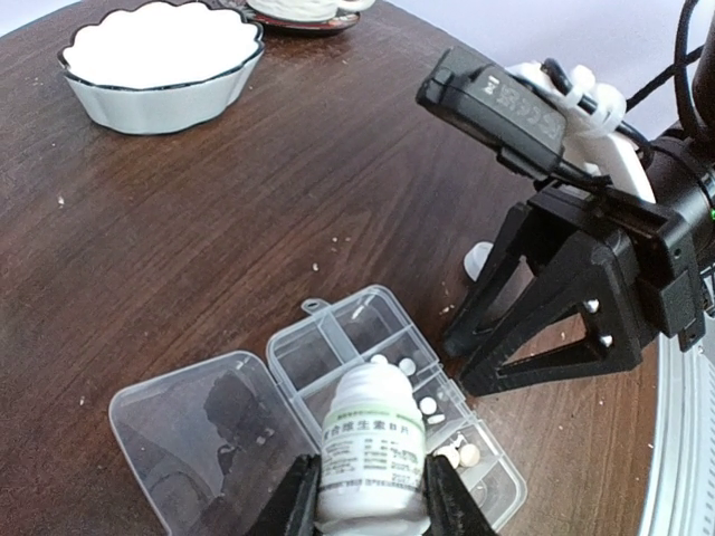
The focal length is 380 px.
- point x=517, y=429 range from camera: 182 mm
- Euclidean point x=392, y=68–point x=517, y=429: 333 mm
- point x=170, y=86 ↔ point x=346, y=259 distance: 137 mm
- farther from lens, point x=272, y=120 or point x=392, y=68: Point x=392, y=68
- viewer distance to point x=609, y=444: 196 mm
